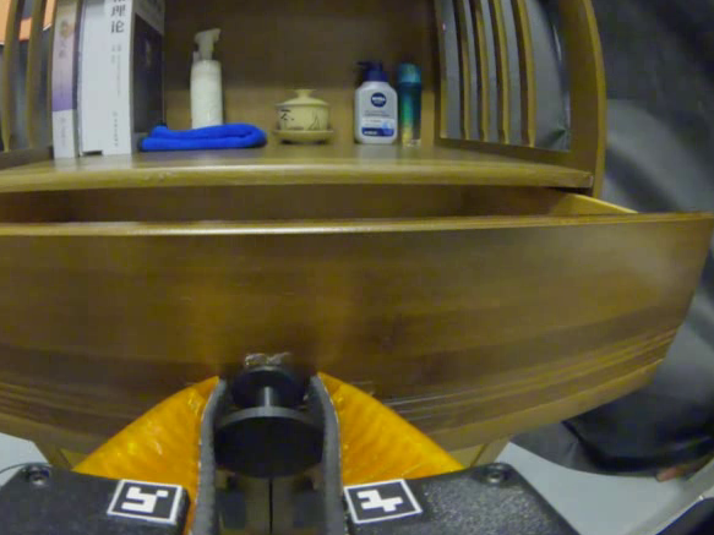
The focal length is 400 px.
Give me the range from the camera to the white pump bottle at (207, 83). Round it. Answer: 45 cm
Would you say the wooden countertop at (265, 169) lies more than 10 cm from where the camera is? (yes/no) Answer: Yes
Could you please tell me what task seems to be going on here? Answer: The gripper seems to be opening or closing a wooden drawer.
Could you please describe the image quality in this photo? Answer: The image is somewhat soft and grainy, but the main objects are still easy to make out.
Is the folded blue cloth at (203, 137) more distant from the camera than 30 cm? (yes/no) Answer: Yes
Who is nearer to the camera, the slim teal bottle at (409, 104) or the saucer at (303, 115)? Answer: The saucer
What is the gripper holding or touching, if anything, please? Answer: A round black knob
